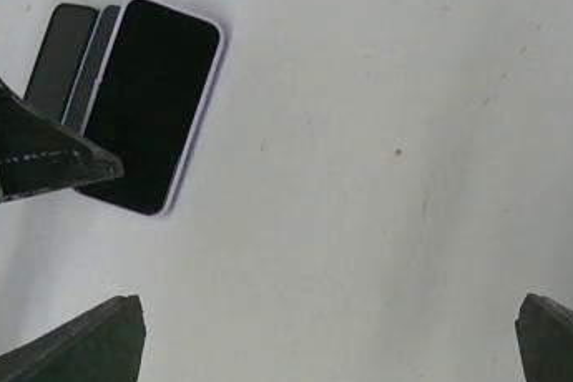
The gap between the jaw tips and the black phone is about 15.2 inches.
